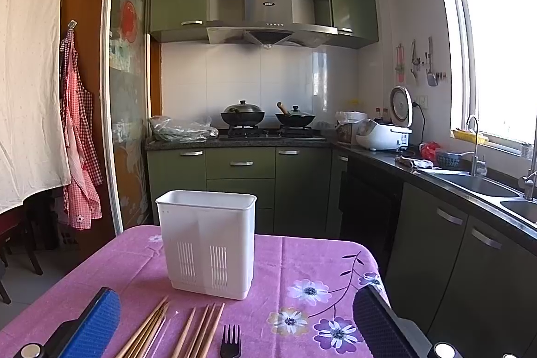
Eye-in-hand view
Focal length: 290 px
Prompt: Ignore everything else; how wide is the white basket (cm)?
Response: 14.0 cm.

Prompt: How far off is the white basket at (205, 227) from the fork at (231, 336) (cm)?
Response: 15.7 cm.

